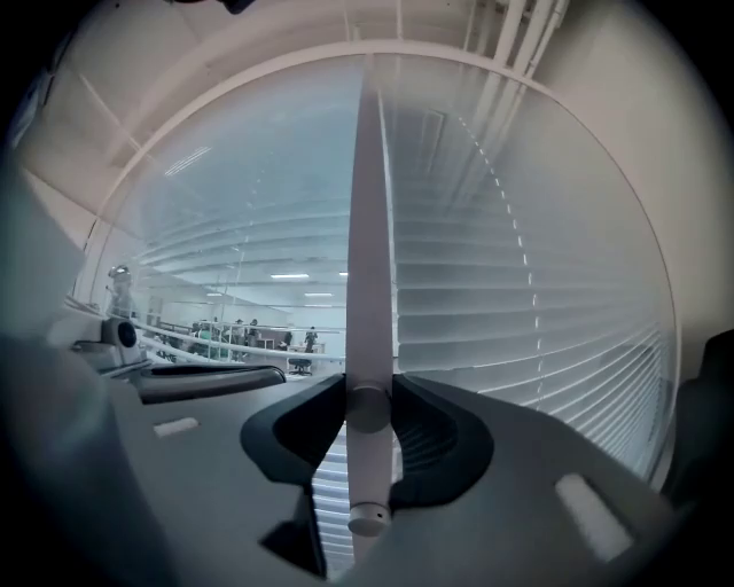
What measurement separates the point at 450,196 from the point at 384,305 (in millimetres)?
159

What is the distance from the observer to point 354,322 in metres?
0.113

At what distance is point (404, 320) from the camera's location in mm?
146

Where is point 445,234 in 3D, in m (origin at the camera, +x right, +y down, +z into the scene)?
(0.079, -0.056, 0.165)

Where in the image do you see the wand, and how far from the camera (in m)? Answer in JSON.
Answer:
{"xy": [369, 231], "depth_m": 0.124}

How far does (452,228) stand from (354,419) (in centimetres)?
19.0

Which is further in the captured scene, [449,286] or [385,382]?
[449,286]

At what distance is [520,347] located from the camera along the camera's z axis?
0.436 feet

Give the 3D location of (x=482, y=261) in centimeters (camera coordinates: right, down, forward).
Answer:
(11.5, -2.7, 15.6)

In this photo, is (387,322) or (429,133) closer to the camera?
(387,322)

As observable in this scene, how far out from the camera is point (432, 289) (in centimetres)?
15.1

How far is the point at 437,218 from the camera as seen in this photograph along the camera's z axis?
0.170 m

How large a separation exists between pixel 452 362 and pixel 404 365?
4.3cm

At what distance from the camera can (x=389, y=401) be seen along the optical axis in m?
0.095

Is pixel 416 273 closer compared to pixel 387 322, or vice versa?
pixel 387 322

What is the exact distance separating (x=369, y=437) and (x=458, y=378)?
0.285 ft

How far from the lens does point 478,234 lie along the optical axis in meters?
0.164

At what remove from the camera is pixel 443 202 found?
0.176 metres
